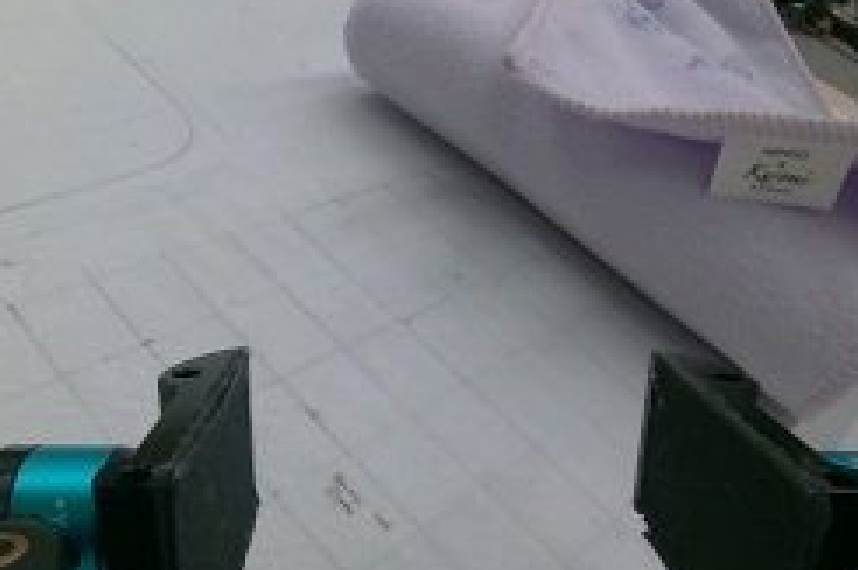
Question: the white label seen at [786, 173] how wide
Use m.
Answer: 0.016 m.

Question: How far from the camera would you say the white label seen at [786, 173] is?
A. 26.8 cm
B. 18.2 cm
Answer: B. 18.2 cm

